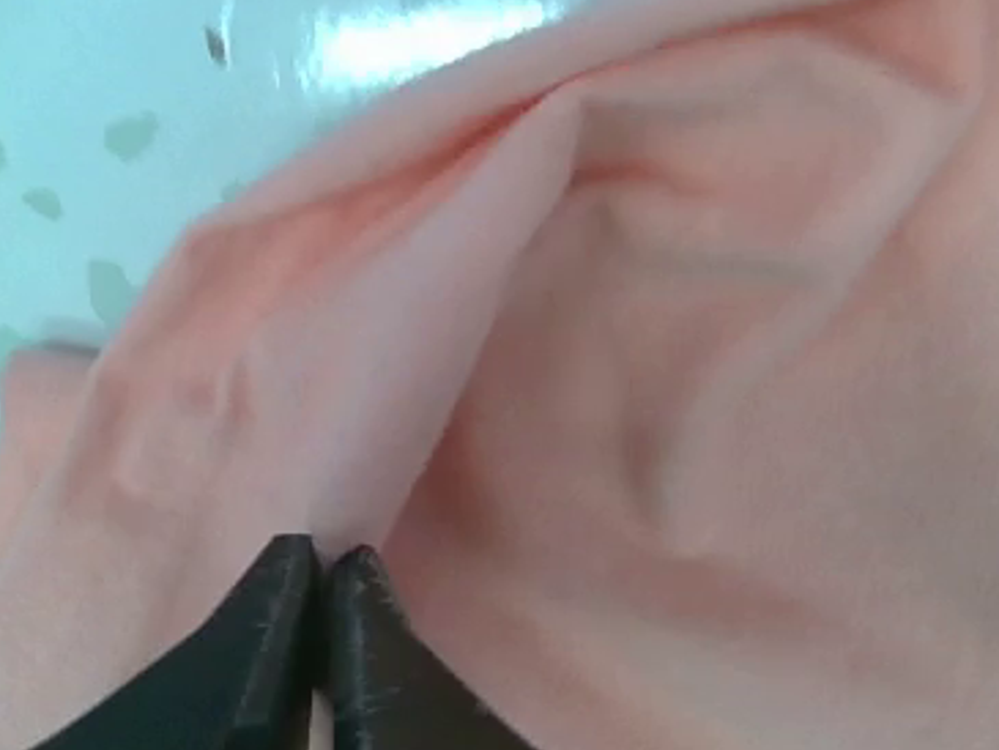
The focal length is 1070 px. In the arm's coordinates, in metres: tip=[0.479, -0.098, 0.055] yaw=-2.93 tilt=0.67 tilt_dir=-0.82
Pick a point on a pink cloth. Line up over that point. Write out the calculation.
Pink cloth: at (754, 343)
Where the gripper would land: (367, 522)
Offset right in the picture: about 0.051 m
Offset up in the picture: about 0.029 m
Picture right, in the arm's axes = (cos(yaw), sin(yaw)) = (cos(-2.93), sin(-2.93)) = (-0.978, -0.210)
Picture up, in the arm's axes = (-sin(yaw), cos(yaw)) = (0.210, -0.978)
Move = offset right * picture right + offset up * picture up = 0.051 * (-0.978, -0.210) + 0.029 * (0.210, -0.978) = (-0.044, -0.039) m
New position = tip + move = (0.479, -0.098) + (-0.044, -0.039) = (0.435, -0.137) m
Length of the move = sqrt((-0.044)^2 + (-0.039)^2) = 0.059 m
Lined up already (within 0.02 m)? 0.059 >= 0.02, so no
